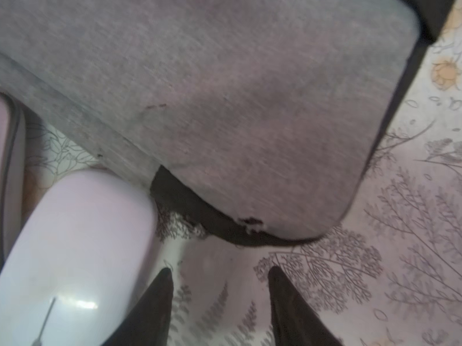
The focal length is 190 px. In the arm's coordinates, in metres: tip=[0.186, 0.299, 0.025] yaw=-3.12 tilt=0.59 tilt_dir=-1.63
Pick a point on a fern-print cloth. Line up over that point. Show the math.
Fern-print cloth: at (397, 280)
Spot straight below the gripper: (219, 270)
Gap right in the picture ≈ 0.108 m
Gap up in the picture ≈ -0.007 m
Picture right, in the arm's axes = (cos(yaw), sin(yaw)) = (cos(-3.12), sin(-3.12)) = (-1.000, -0.022)
Picture up, in the arm's axes = (-sin(yaw), cos(yaw)) = (0.022, -1.000)
Move = gap right * picture right + gap up * picture up = 0.108 * (-1.000, -0.022) + (-0.007) * (0.022, -1.000) = (-0.108, 0.005) m
Goal = tip + move = (0.186, 0.299) + (-0.108, 0.005) = (0.078, 0.304) m
Length of the move = sqrt((-0.108)^2 + 0.005^2) = 0.108 m
Lined up to begin with (within 0.02 m)? 0.108 >= 0.02, so no
